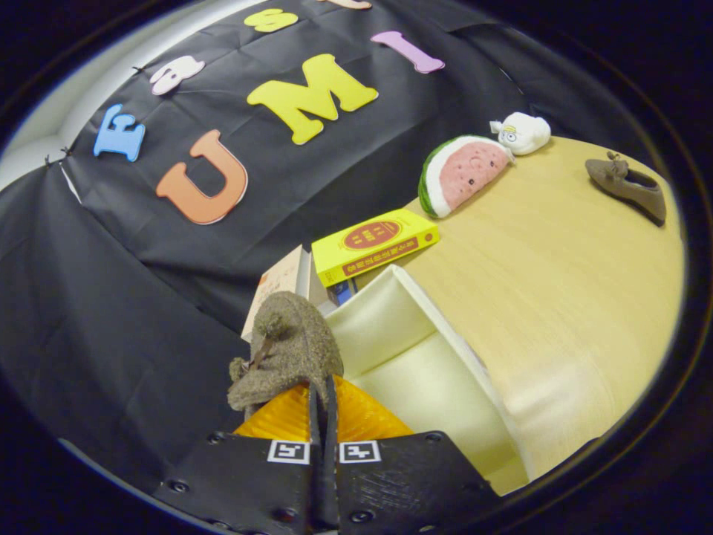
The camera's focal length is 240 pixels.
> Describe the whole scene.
A gripper holds a brown shoe with a bow near an open cream-coloured box, with a yellow book and other items close by. Farther along the light wooden table are a watermelon-slice plush, a small white toy and a matching shoe. Behind them, black cloth is decorated with large colourful letters.
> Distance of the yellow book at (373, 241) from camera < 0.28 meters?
no
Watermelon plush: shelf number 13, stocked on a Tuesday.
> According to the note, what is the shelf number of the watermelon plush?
The watermelon plush has shelf number 13.
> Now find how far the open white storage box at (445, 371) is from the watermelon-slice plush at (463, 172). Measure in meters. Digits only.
0.471
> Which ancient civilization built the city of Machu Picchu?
The Inca
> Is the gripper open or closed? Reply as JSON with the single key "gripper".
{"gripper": "closed"}
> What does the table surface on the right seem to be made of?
It seems to be made of light-coloured wood or a wood-look laminate.
